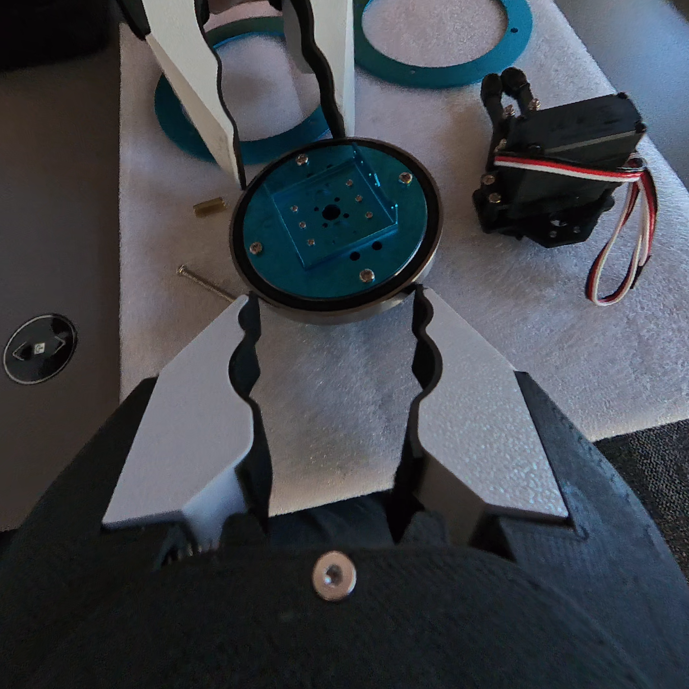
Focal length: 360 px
Estimate how far the brass standoff at (207,209) lies from the point at (250,353) in the physical scene. -> ~11.2cm
How far is the round black button at (39,349) from me, looking through this camera? -> ~17.1cm
Measured from the camera, is the disc at (336,224) farther than the brass standoff at (207,209)? Reply YES or NO. -> NO
From the camera's point of view, which is nearer: the point at (455,581) or the long screw at (205,283)? -> the point at (455,581)
Can you see whether the point at (368,204) or the grey tabletop at (24,217) is farther from the camera? -> the grey tabletop at (24,217)
